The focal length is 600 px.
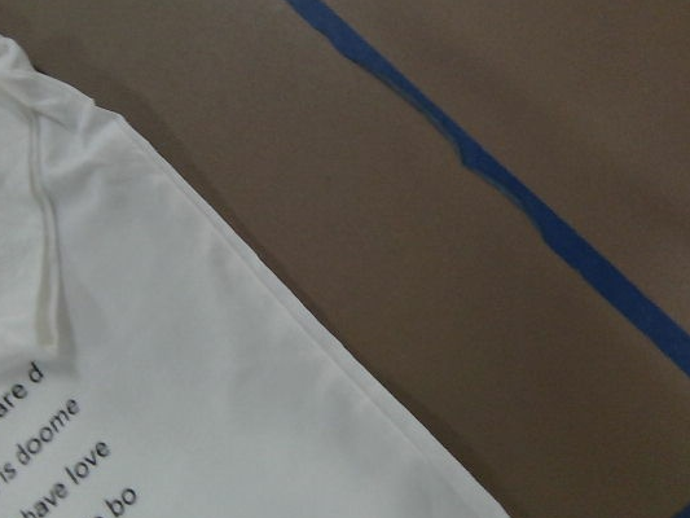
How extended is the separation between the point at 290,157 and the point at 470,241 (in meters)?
0.078

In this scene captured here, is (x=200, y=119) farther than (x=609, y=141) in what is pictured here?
Yes

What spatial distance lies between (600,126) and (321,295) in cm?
11.8

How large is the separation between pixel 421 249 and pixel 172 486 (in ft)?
0.449

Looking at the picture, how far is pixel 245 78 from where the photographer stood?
0.802 feet

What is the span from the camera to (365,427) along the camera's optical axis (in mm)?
224

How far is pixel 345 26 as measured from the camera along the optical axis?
23.7 centimetres

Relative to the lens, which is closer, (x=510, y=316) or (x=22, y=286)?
(x=510, y=316)

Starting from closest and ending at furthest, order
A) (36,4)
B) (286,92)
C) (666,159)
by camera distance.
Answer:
(666,159), (286,92), (36,4)

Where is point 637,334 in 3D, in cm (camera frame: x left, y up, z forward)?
(-10.0, -2.6, 21.0)

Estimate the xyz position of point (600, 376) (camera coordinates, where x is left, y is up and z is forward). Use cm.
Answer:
(-8.8, -4.1, 21.1)

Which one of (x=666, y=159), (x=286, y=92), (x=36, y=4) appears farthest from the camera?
(x=36, y=4)

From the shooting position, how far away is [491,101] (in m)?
0.224

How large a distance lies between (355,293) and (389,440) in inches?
2.21

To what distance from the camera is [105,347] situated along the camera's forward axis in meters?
0.249

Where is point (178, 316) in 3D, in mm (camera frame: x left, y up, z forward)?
(68, -24, 243)

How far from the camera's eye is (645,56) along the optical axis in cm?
21.4

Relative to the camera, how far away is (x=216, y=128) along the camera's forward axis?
0.246 meters

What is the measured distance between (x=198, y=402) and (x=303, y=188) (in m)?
0.095

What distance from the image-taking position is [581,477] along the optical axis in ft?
0.691

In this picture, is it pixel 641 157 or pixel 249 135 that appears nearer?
pixel 641 157

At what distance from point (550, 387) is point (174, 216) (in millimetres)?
159

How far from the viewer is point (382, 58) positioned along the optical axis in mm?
233
